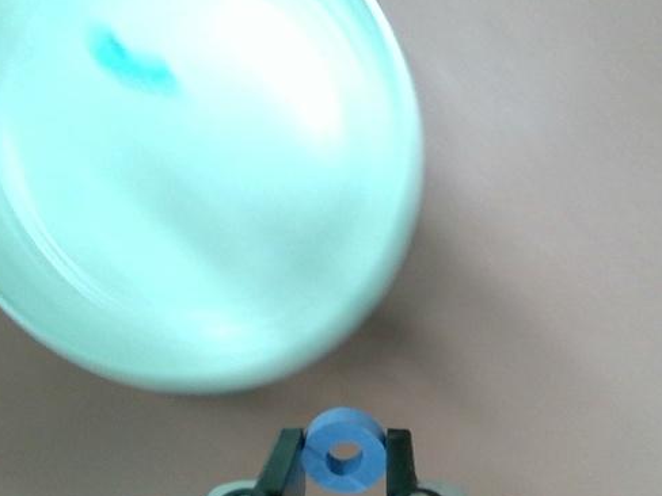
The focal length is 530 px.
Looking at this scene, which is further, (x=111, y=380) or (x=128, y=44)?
(x=111, y=380)

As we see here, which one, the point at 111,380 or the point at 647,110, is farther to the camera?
the point at 111,380

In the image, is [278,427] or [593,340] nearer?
[593,340]

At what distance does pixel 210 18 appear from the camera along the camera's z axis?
0.218m

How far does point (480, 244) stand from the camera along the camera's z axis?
22.8cm

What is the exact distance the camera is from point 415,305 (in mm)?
238

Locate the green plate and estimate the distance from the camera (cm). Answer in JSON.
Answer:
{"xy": [18, 316], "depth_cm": 23.2}

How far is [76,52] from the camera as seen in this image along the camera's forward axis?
0.744 feet

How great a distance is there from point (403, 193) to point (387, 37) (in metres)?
0.058

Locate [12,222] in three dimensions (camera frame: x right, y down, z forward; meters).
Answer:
(-0.137, -0.011, 0.239)

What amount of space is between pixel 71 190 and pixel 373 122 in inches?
5.34

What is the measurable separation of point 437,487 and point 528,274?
0.122m

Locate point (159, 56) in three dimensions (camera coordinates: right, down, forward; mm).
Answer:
(-70, -79, 224)

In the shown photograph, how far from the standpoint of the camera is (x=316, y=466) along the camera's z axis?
0.494ft

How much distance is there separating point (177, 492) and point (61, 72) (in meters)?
0.206

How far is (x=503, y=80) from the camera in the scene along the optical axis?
0.214 meters

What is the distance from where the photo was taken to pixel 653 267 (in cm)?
22.1

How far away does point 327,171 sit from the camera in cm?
22.4
